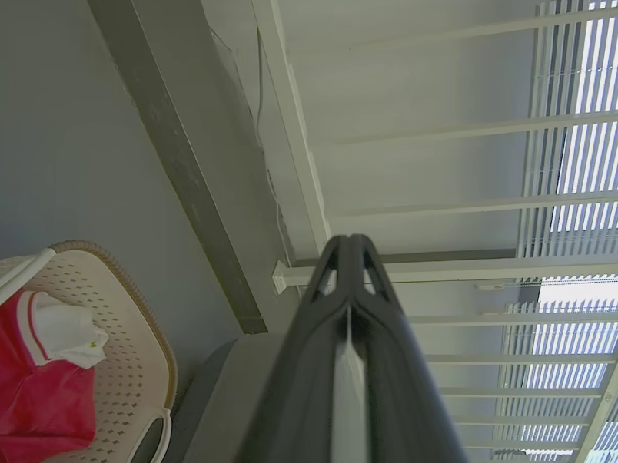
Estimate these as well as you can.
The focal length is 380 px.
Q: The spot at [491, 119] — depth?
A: The spot at [491, 119] lies at roughly 34.9 inches from the camera.
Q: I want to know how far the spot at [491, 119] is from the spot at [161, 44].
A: Measured in 3D, the distance from the spot at [491, 119] to the spot at [161, 44] is 29.1 inches.
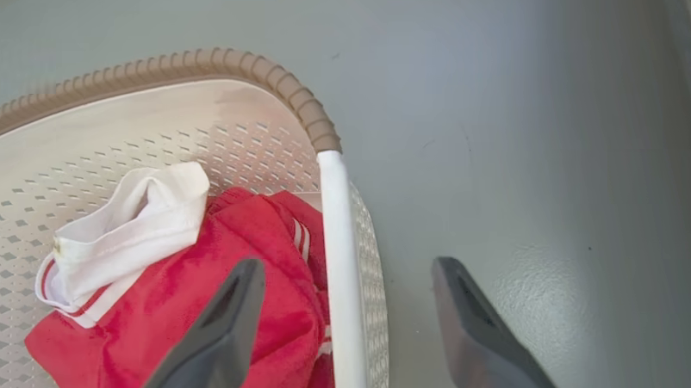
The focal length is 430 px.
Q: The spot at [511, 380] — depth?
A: The spot at [511, 380] lies at roughly 2.6 inches from the camera.
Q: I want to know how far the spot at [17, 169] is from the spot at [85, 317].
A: Measured in 3D, the distance from the spot at [17, 169] to the spot at [85, 317] is 3.1 inches.
